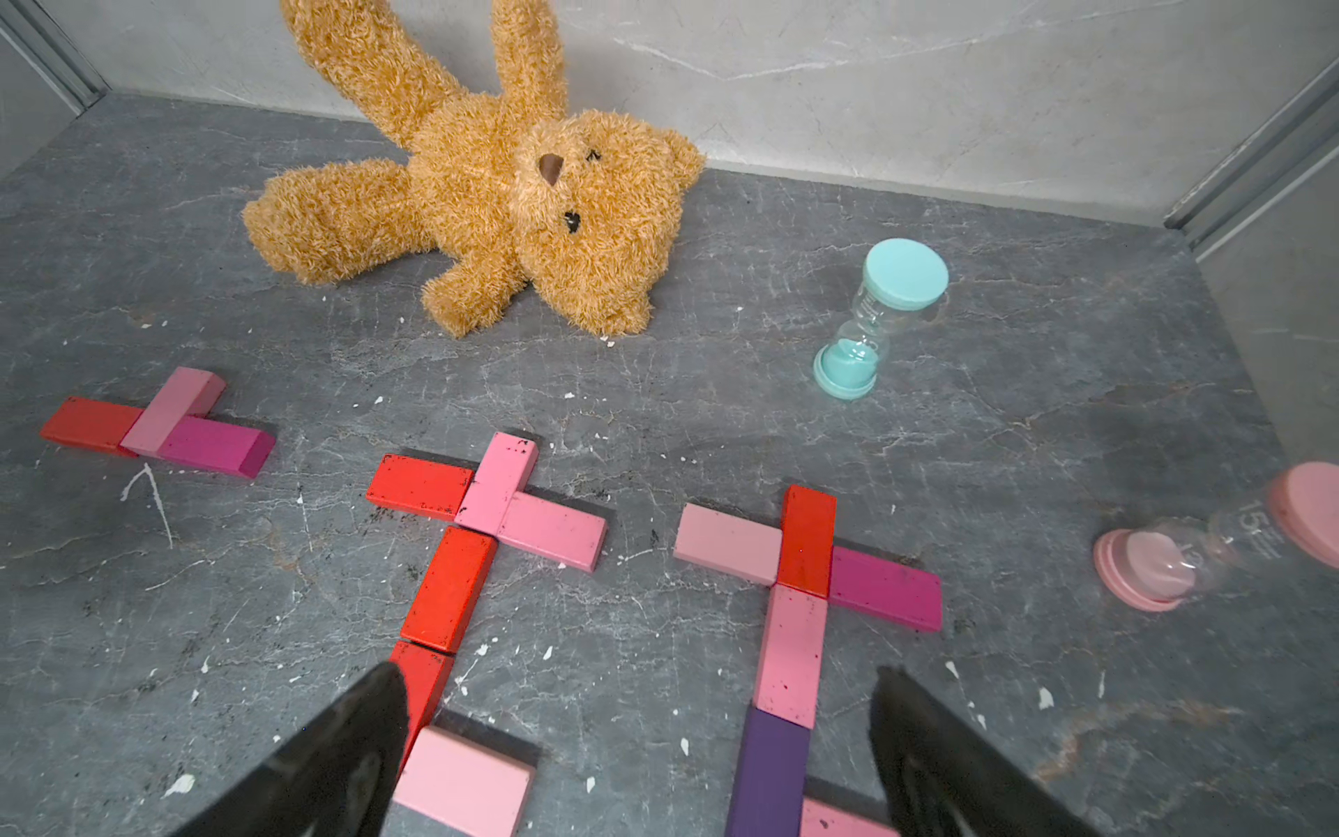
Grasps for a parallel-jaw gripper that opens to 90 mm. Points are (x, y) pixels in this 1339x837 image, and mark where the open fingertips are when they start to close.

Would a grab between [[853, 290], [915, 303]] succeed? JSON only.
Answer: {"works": false, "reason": "too_narrow"}

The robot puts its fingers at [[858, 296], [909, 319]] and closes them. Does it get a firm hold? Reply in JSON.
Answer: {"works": false, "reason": "too_narrow"}

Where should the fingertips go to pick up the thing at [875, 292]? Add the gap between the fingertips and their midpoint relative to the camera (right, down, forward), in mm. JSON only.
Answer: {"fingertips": [[835, 282], [936, 334]], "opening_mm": 64, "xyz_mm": [145, -63, 284]}

